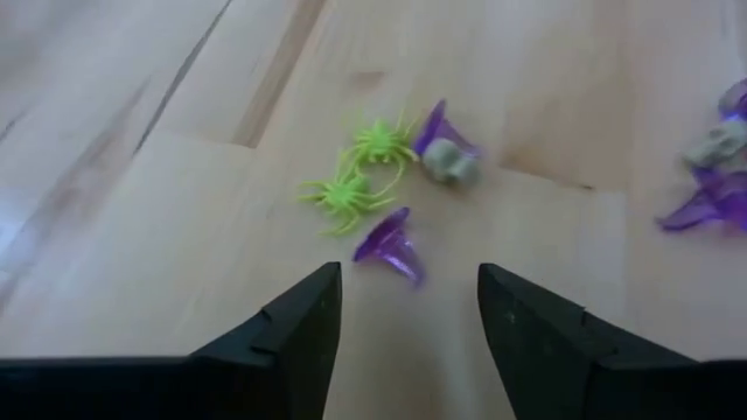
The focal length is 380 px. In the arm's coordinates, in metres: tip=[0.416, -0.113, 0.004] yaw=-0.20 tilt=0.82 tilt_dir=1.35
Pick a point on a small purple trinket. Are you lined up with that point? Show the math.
Small purple trinket: pixel (717, 203)
Going straight down, the gripper lands at: (409, 286)
Offset right in the image ≈ 0.102 m
Offset up in the image ≈ 0.026 m
Image right, in the arm's axes = (cos(yaw), sin(yaw)) = (cos(-0.20), sin(-0.20)) = (0.980, -0.199)
Image up, in the arm's axes = (-sin(yaw), cos(yaw)) = (0.199, 0.980)
Move = offset right × image right + offset up × image up = 0.102 × (0.980, -0.199) + 0.026 × (0.199, 0.980) = (0.105, 0.005) m
Target = tip + move = (0.416, -0.113) + (0.105, 0.005) = (0.521, -0.108) m
Distance to move = √(0.105² + 0.005²) = 0.105 m
Lined up (within 0.02 m)? 0.105 ≥ 0.02, so no
